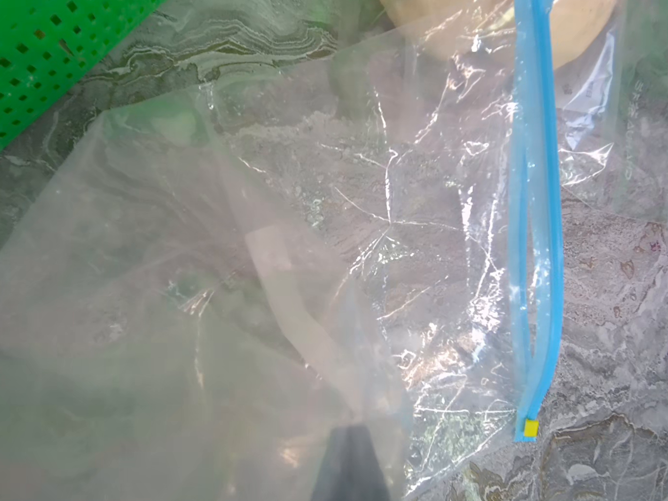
Please report the distance between the lens and the bag seen at [240, 273]. (in metres) Reply in plain English.
It's about 0.191 m away.
Give an estimate of the distance between the bag seen at [240, 273] and the point at [28, 495]. (in metres) Reply in plain English.
About 0.142 m apart.
Between the point at [473, 257] and the point at [181, 250], which is further from where the shot was taken? Reply in plain English.
The point at [473, 257] is the more distant one.
The point at [523, 359] is how far from the camera (metres)? Reply in plain English.
Looks like 0.231 m.
